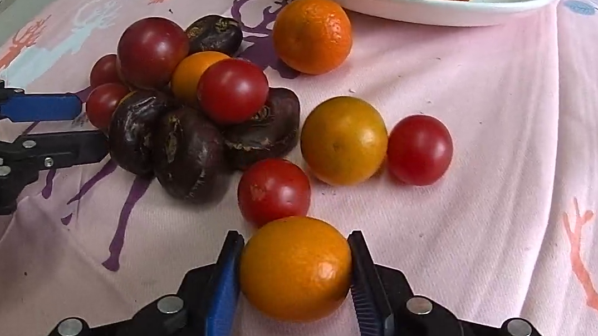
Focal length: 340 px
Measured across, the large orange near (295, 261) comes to 34 millimeters.
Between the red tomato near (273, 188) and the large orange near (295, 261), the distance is 34 millimeters.
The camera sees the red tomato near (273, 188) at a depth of 122 millimeters.
